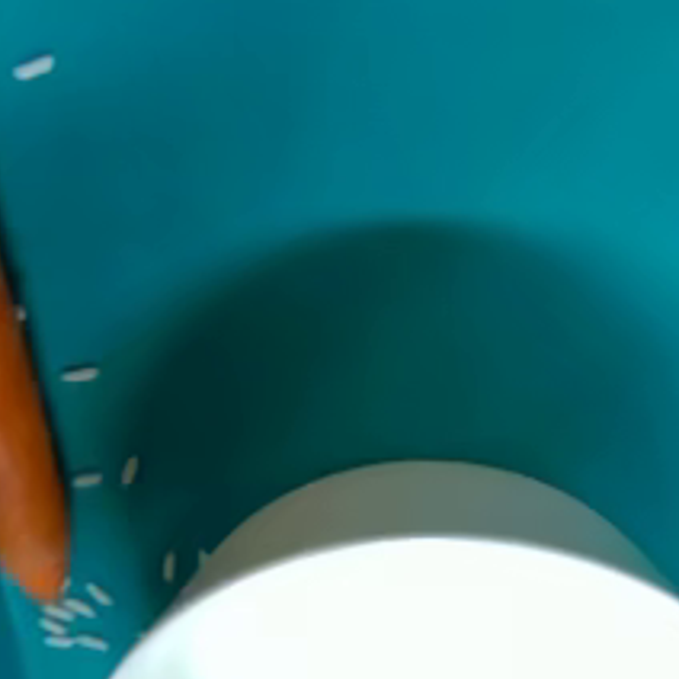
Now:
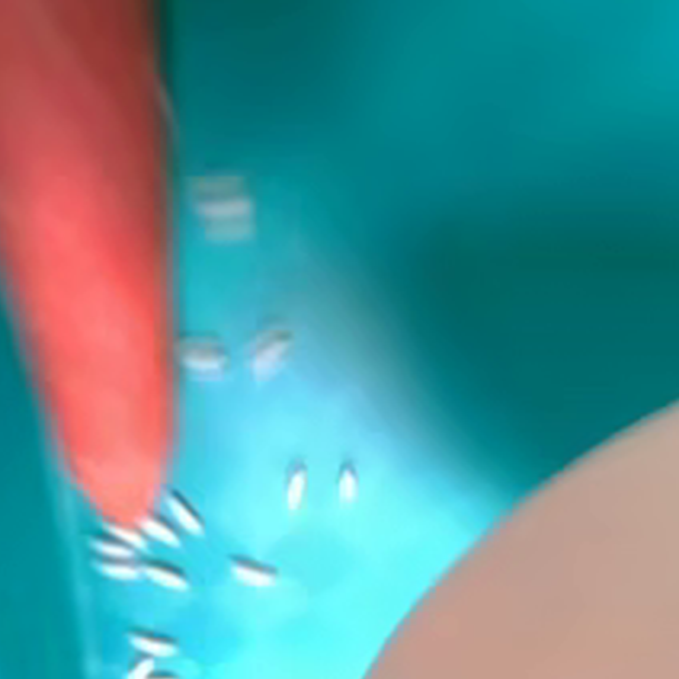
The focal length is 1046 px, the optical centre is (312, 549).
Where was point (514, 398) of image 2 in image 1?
[307, 484]
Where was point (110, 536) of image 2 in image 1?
[46, 615]
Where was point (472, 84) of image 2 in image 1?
[218, 278]
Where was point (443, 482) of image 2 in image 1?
hidden
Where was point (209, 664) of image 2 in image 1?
out of view
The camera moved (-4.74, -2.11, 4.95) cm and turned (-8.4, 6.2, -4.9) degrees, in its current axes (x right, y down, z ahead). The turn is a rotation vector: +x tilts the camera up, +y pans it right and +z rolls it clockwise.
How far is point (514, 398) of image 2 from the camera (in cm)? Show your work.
In image 1: (307, 484)
Lens distortion: small
With the camera's turn undone = (307, 484) rotated by (8.4, -6.2, 4.9) degrees = (204, 322)
Disparity in x = 204 − 514 = -310 px
Pixels from centre = 204 − 312 = -108 px
Depth = (focal length × move right − pixels from centre × move ahead) ÷ disparity = (1046 × (-4.74) − (-108) × 4.95) ÷ (-310) = (-4958.04 − (-534.6)) ÷ (-310) = -4423.44 ÷ (-310) = 14.3 cm
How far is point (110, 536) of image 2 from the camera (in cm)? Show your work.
In image 1: (46, 615)
Lens distortion: small
With the camera's turn undone = (46, 615) rotated by (8.4, -6.2, 4.9) degrees = (-78, 432)
Disparity in x = -78 − 110 = -188 px
Pixels from centre = -78 − 312 = -390 px
Depth = (focal length × move right − pixels from centre × move ahead) ÷ disparity = (1046 × (-4.74) − (-390) × 4.95) ÷ (-188) = (-4958.04 − (-1930.5)) ÷ (-188) = -3027.54 ÷ (-188) = 16.1 cm
